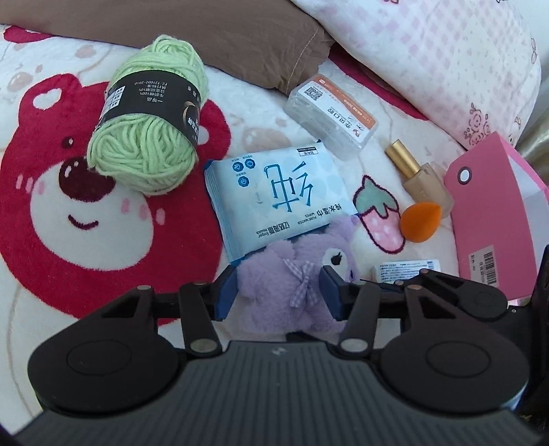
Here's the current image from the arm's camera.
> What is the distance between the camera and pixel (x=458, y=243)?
27.2 centimeters
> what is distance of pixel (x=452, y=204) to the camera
26.8 centimeters
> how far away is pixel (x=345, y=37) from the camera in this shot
23.7 centimeters
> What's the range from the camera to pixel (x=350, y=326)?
6.9 centimeters
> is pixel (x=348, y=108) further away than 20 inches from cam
no
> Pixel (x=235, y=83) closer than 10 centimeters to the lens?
no
